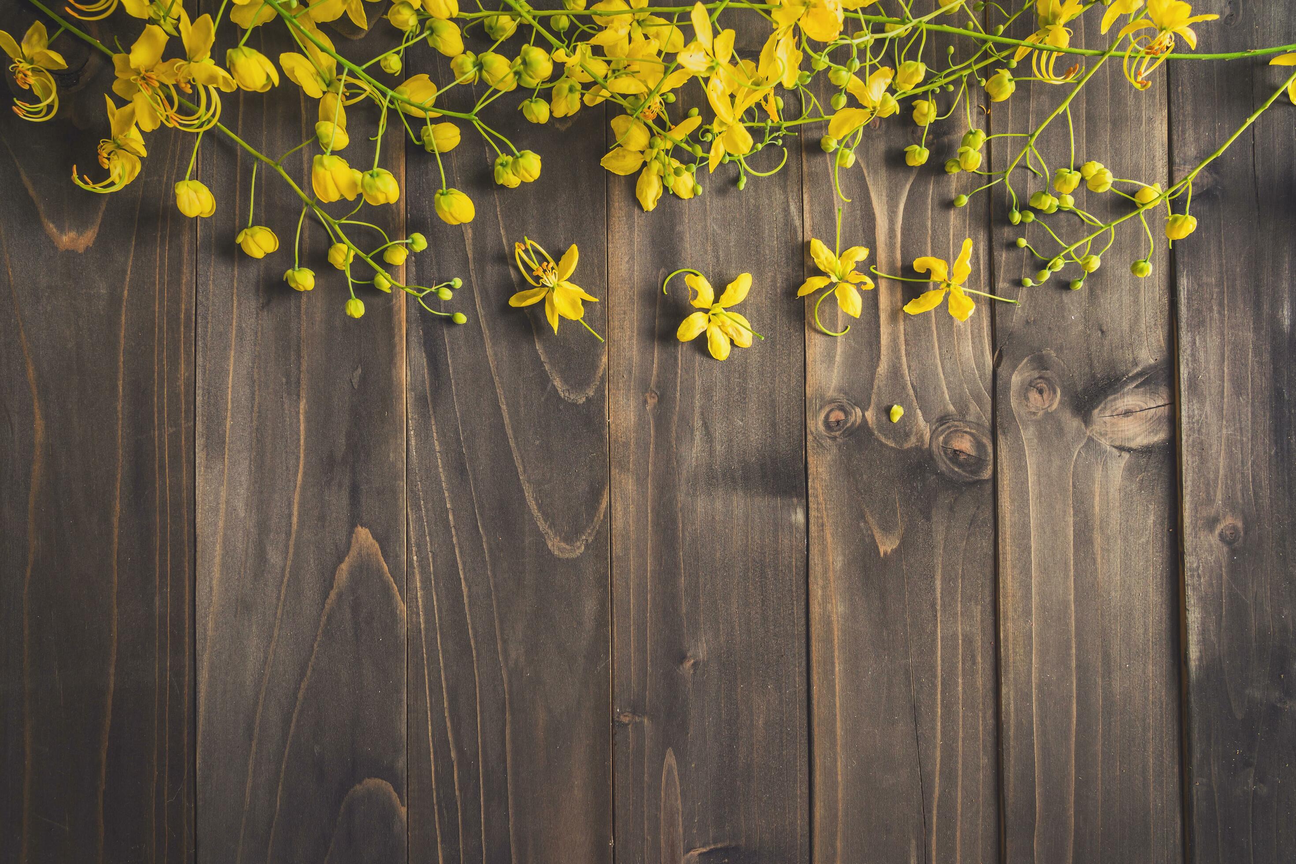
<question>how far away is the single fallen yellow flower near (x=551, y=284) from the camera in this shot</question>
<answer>16 inches</answer>
